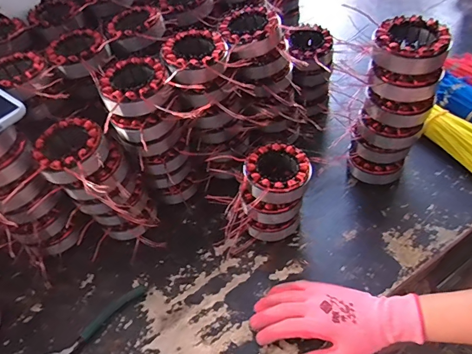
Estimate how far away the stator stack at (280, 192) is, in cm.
53.4
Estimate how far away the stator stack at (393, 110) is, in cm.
53.4
